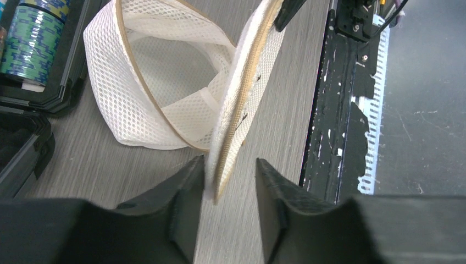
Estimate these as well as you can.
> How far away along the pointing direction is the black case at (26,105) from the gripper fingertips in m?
About 0.083 m.
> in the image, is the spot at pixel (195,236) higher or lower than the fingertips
Lower.
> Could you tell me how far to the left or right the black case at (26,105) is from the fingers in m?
0.196 m left.
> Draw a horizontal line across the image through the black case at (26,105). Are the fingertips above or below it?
Below.
